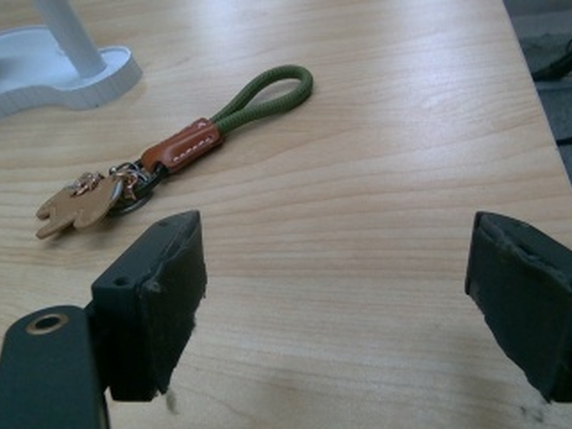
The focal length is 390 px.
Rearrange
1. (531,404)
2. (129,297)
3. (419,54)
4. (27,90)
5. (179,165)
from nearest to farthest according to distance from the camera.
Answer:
(129,297), (531,404), (179,165), (419,54), (27,90)

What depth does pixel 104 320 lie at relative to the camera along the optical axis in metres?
0.069

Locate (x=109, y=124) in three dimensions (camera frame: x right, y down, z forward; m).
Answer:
(-0.110, -0.057, 0.249)

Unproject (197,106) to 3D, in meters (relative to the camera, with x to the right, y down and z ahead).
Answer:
(-0.053, -0.066, 0.239)

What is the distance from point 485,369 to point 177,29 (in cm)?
33.6

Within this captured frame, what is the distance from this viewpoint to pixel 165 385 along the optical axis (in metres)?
0.074

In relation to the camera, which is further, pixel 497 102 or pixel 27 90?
pixel 27 90

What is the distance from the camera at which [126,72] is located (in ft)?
0.892

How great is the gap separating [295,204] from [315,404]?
80mm

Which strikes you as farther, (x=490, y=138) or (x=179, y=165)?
(x=179, y=165)

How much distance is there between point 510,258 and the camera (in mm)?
77

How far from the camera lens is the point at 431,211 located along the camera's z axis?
14.6 cm

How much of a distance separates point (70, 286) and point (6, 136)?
0.168 metres

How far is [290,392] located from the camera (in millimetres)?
116

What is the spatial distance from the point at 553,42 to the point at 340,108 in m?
1.556

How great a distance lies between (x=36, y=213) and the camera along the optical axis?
200mm

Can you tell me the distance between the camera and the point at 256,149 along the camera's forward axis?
19.7cm

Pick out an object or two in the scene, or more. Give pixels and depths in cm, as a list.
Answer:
- green-looped keychain (168, 159): 19.1 cm
